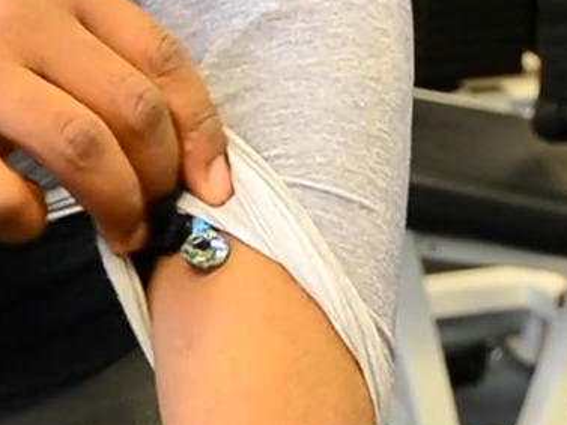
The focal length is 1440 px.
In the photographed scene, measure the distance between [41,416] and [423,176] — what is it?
3.31ft

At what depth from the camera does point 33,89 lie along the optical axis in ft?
1.27

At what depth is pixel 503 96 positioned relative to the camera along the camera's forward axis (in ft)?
7.69

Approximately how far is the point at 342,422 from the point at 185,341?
56 mm

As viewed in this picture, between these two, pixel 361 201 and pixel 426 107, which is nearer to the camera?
pixel 361 201

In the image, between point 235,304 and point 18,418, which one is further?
point 18,418

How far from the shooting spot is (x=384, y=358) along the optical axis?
46 cm

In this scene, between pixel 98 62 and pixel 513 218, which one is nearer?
pixel 98 62

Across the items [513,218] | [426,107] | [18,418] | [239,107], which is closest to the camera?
[239,107]

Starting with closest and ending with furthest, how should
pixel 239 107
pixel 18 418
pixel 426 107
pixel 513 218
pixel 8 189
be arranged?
pixel 8 189
pixel 239 107
pixel 18 418
pixel 513 218
pixel 426 107

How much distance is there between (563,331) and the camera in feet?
5.94

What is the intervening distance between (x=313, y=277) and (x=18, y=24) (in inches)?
4.6

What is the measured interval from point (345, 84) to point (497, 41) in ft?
6.20

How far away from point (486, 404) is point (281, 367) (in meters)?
1.79

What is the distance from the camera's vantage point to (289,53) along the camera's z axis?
1.50ft

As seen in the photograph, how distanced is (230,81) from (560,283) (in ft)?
5.54

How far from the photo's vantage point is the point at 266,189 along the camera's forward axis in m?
0.44

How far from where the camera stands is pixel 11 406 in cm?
60

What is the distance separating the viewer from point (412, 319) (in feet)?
5.64

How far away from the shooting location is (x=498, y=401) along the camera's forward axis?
218cm

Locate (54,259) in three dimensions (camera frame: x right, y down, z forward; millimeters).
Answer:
(-93, 19, 586)

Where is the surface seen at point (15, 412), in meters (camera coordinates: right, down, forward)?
(-0.11, 0.08, 0.60)

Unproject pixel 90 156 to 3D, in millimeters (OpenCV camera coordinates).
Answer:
(-52, -15, 393)
